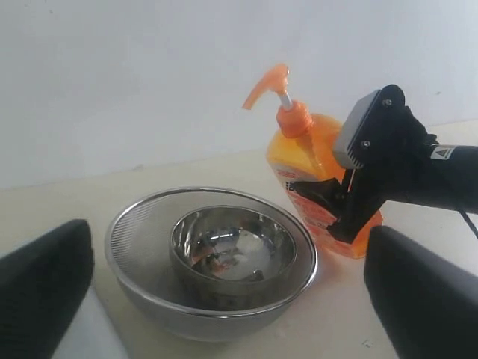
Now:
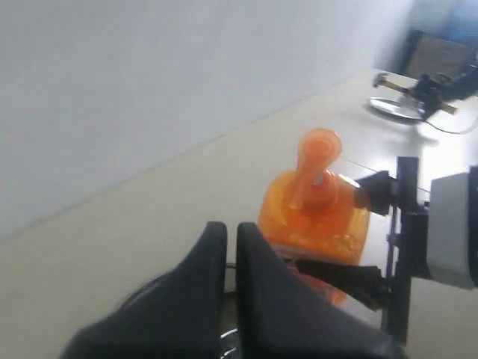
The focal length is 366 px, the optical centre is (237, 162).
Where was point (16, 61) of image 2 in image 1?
[134, 44]
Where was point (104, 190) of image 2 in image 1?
[191, 158]
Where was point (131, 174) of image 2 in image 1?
[213, 152]
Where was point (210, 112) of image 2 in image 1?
hidden
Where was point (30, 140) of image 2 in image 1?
[139, 102]
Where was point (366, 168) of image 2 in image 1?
hidden
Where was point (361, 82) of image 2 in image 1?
out of view
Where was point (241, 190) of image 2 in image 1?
hidden
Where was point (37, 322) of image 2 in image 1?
[114, 213]
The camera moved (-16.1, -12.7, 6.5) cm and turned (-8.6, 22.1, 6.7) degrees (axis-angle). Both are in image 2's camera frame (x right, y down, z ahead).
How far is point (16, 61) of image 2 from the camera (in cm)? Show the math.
In image 1: (134, 44)
Lens distortion: small
Without the rotation = (134, 44) rotated by (8.6, -22.1, -6.7) degrees = (-86, -31)
Disparity in x = -86 − 16 = -102 px
Pixels from centre = -86 − 237 = -323 px
Depth = (focal length × move right − pixels from centre × move ahead) ÷ disparity = (366 × (-16.1) − (-323) × 6.5) ÷ (-102) = (-5892.6 − (-2099.5)) ÷ (-102) = -3793.1 ÷ (-102) = 37.2 cm
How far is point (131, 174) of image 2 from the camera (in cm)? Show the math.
In image 1: (213, 152)
Lens distortion: small
Without the rotation = (213, 152) rotated by (8.6, -22.1, -6.7) degrees = (53, 104)
Disparity in x = 53 − 131 = -78 px
Pixels from centre = 53 − 237 = -184 px
Depth = (focal length × move right − pixels from centre × move ahead) ÷ disparity = (366 × (-16.1) − (-184) × 6.5) ÷ (-78) = (-5892.6 − (-1196)) ÷ (-78) = -4696.6 ÷ (-78) = 60.2 cm
